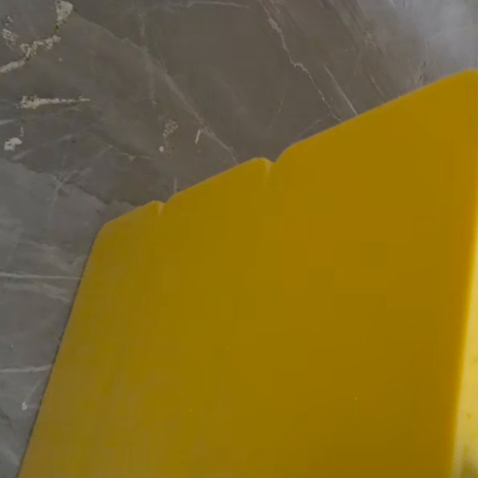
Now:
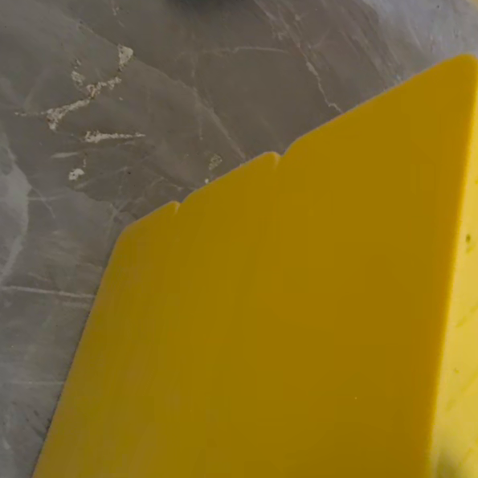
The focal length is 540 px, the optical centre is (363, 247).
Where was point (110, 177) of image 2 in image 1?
[52, 146]
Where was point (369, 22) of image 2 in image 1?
out of view
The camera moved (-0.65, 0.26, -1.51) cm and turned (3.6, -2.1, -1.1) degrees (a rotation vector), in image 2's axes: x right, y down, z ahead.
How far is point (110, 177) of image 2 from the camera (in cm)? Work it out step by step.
In image 1: (52, 146)
Lens distortion: small, but non-square pixels can throw off triangulation
Estimated depth: about 27.1 cm
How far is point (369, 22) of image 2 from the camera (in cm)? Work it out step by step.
In image 1: out of view, so can't triangulate
Estimated depth: about 40.7 cm
